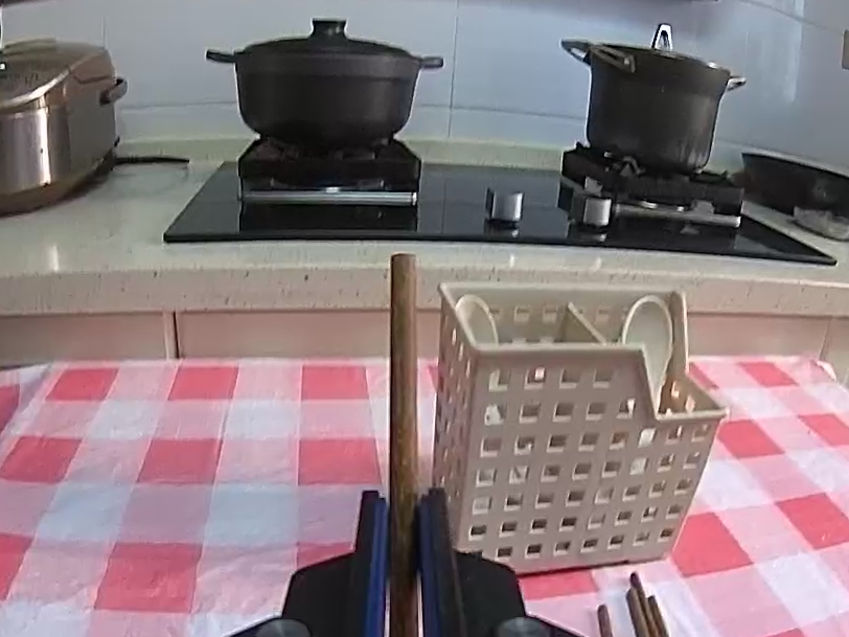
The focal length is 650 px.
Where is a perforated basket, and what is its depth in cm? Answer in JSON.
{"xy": [560, 465], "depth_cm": 31.0}
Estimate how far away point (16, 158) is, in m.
0.65
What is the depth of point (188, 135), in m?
1.02
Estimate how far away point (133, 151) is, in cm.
99.1
